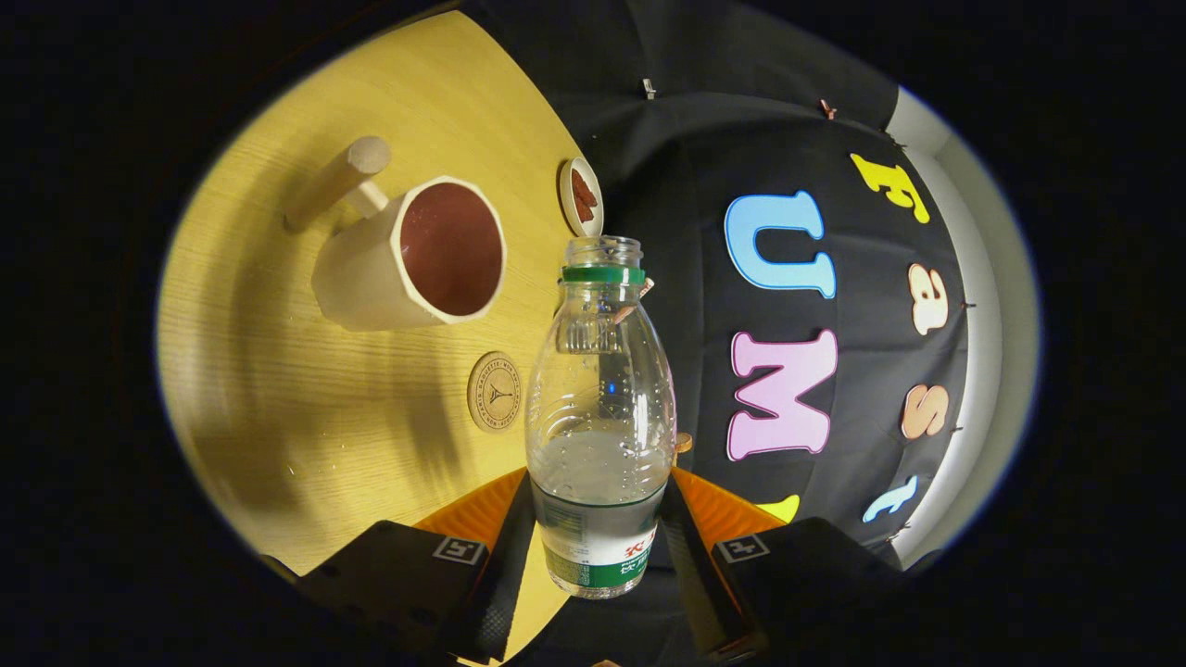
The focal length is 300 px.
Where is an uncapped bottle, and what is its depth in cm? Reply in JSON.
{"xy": [600, 408], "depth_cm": 9.8}
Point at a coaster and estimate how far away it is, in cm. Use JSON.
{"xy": [495, 392], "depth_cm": 28.3}
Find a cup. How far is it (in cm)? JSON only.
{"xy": [411, 254], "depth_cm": 16.2}
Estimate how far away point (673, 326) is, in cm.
69.1
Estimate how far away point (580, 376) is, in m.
0.10
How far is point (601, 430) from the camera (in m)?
0.10
